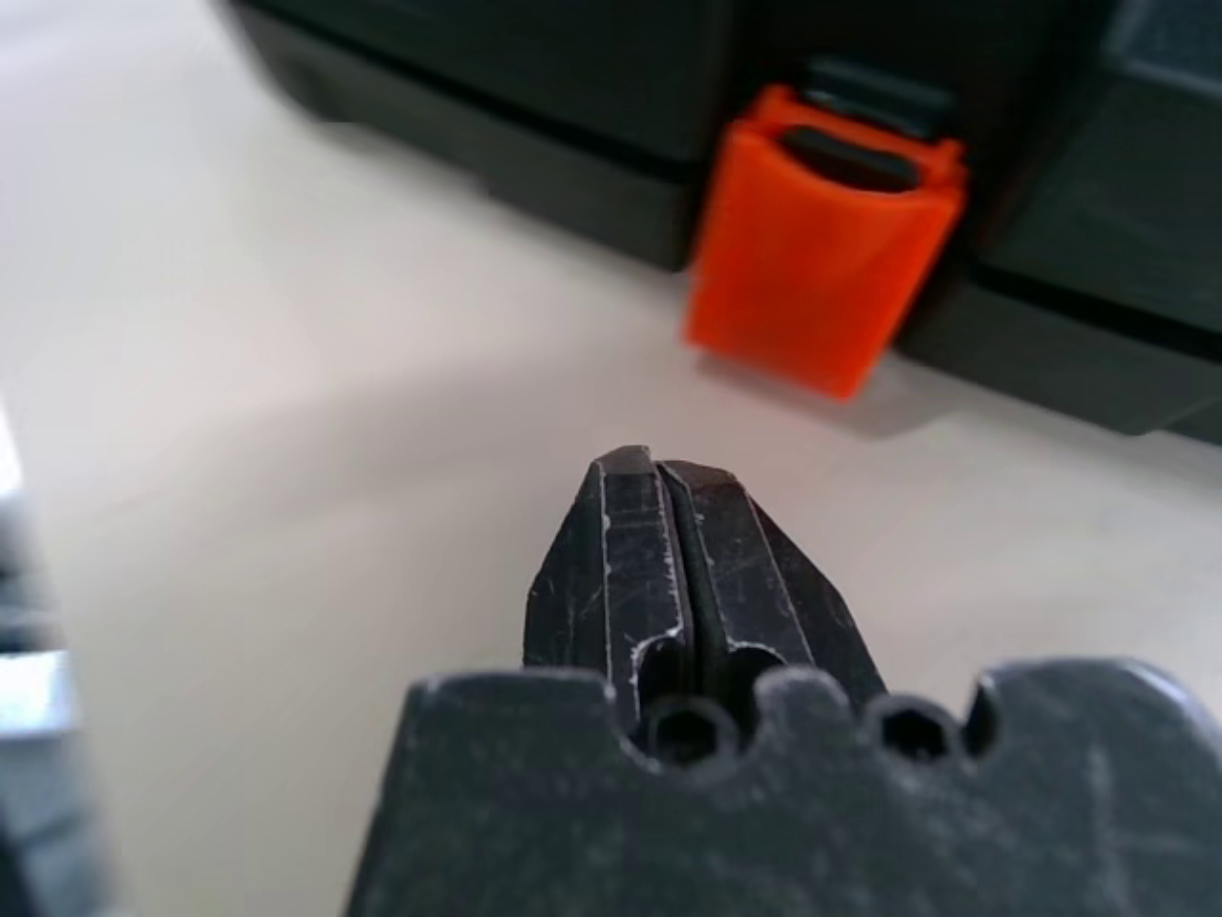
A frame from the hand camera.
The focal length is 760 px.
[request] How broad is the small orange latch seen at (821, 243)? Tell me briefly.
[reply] Around 2.8 cm across.
